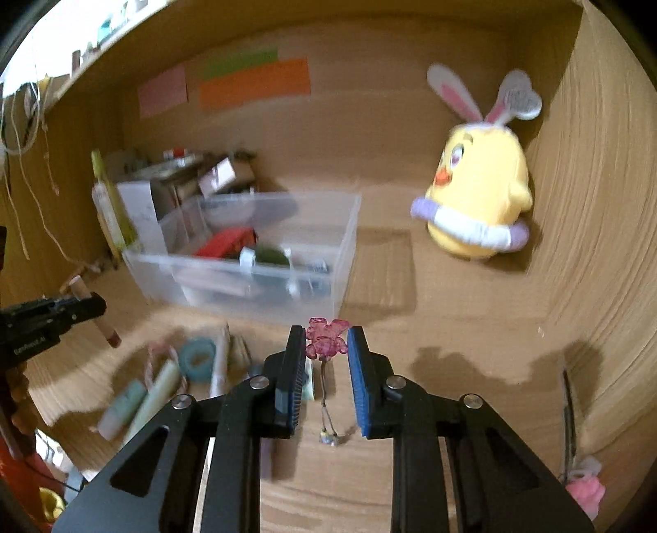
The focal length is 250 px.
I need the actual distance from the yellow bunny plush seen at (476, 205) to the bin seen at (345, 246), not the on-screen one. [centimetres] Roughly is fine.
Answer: Going straight from the yellow bunny plush seen at (476, 205) to the bin seen at (345, 246) covers 16 cm.
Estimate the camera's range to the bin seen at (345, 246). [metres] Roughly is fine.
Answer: The depth of the bin seen at (345, 246) is 0.21 m.
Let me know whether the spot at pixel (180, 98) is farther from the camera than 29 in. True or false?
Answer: False.
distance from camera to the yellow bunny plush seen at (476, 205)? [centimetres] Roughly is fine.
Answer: From the viewpoint of this photo, the yellow bunny plush seen at (476, 205) is 23 cm away.
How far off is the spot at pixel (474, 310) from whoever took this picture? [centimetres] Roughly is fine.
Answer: In this image, the depth of the spot at pixel (474, 310) is roughly 23 cm.
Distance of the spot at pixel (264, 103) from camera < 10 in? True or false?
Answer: False.
